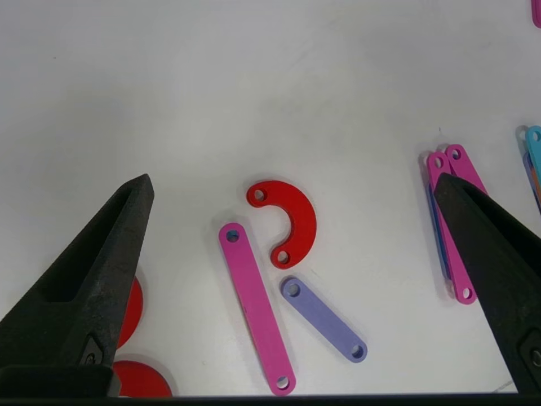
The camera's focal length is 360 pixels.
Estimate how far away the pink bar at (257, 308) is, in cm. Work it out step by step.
Physical size ≈ 2.0 cm
Edges: (243, 313), (270, 304)
Size in pixels = √((270 − 243)² + (313 − 304)²) = 28 px
Depth = focal length × physical size ÷ size in pixels = 360 × 2.0 ÷ 28 = 25.7 cm
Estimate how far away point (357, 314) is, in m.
0.289
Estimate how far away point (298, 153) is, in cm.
29.1
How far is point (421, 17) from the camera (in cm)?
33.0
